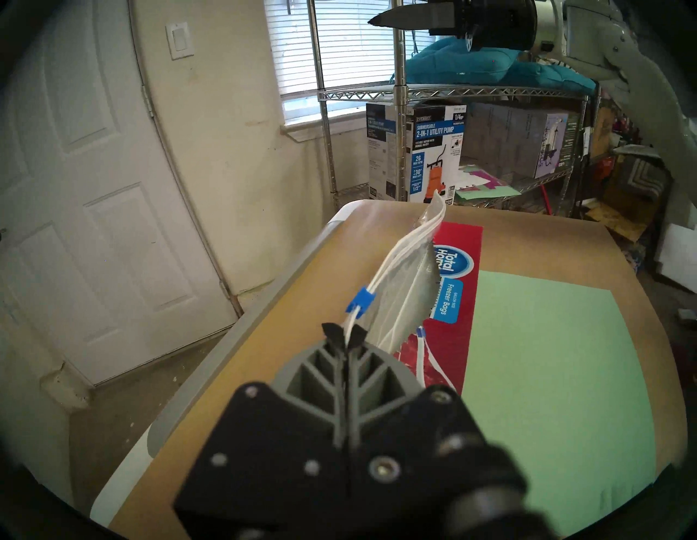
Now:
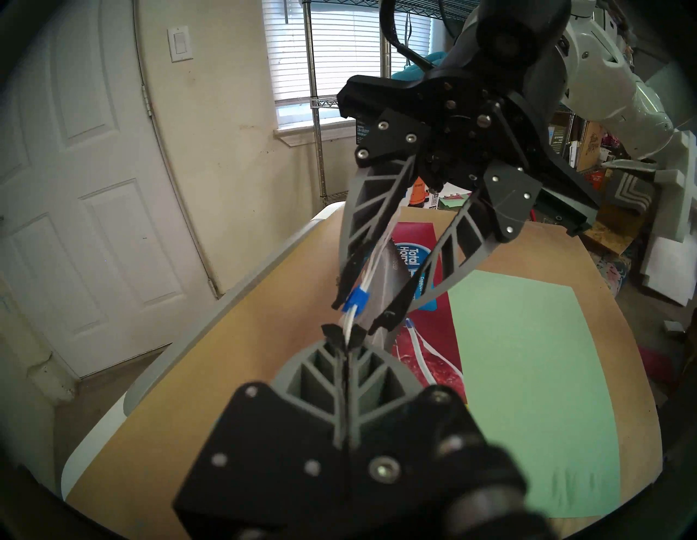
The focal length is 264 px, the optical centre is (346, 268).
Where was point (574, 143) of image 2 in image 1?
[587, 129]
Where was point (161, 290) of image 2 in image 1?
[172, 293]
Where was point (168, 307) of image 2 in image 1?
[181, 310]
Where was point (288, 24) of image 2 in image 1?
[290, 15]
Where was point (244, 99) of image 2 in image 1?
[249, 95]
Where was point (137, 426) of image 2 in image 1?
[166, 466]
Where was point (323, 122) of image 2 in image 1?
[331, 115]
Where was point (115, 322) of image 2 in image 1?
[128, 328]
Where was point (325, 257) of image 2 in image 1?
[350, 263]
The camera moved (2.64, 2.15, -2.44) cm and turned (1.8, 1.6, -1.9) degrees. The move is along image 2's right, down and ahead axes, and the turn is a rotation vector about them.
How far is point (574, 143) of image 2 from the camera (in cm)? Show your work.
In image 1: (587, 129)
Lens distortion: too large to triangulate
Depth by eye ~ 113.1 cm
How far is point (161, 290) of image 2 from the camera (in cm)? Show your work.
In image 1: (172, 293)
Lens distortion: too large to triangulate
Depth by eye ~ 107.3 cm
